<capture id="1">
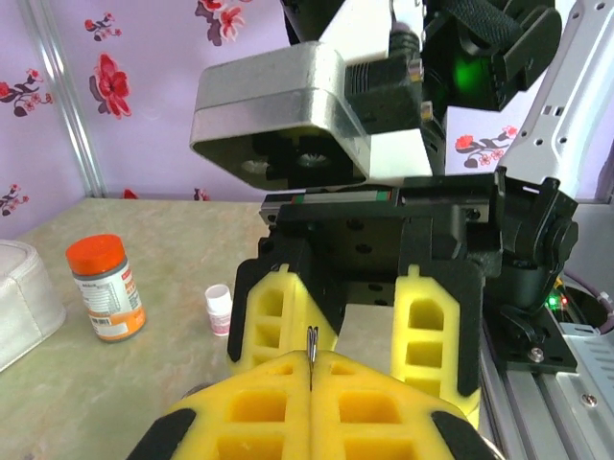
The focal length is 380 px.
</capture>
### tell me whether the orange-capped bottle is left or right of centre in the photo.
left

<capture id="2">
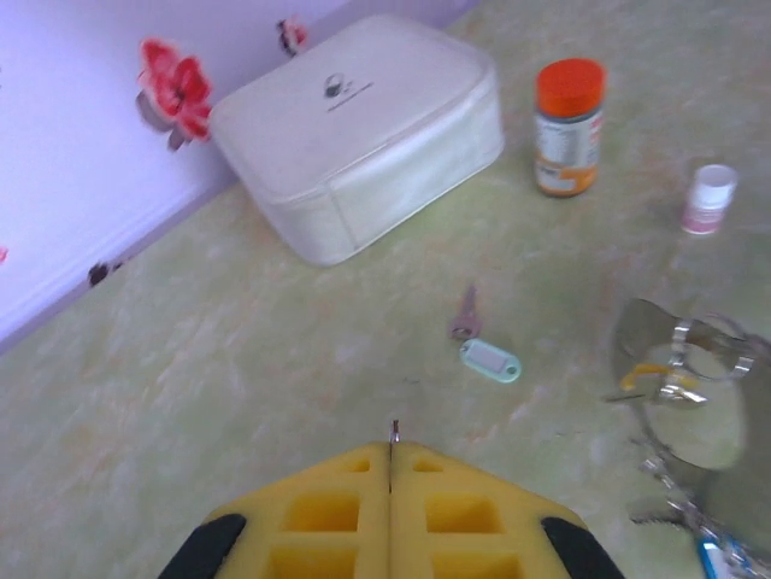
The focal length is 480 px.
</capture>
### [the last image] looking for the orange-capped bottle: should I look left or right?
right

